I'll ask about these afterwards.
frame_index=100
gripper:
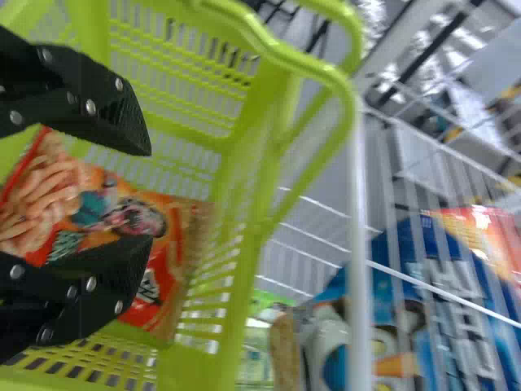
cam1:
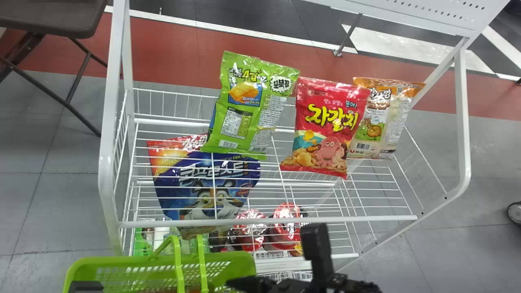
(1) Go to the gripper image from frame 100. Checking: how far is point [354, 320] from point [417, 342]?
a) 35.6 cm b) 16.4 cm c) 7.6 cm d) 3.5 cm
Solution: b
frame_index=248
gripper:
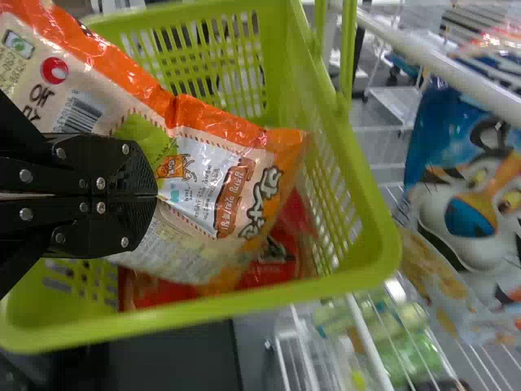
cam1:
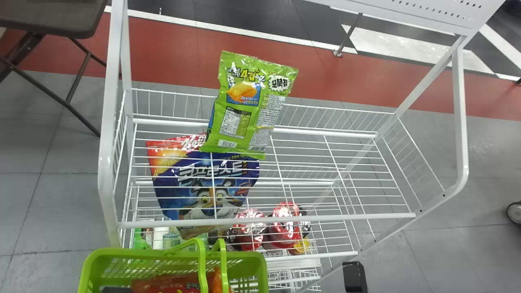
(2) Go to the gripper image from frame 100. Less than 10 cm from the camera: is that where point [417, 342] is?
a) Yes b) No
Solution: b
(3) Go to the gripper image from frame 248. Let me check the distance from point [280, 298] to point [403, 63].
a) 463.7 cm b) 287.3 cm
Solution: b
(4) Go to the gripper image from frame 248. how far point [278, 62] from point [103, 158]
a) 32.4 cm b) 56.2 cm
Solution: a
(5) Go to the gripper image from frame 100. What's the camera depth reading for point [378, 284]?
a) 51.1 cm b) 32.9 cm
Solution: b
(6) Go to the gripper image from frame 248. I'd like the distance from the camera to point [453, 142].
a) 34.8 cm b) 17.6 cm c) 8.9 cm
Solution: a
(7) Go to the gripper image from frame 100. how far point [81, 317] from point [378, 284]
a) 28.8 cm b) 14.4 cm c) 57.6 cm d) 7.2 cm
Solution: a
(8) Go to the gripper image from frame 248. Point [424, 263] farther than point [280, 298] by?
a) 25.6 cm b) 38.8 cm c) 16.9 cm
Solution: c
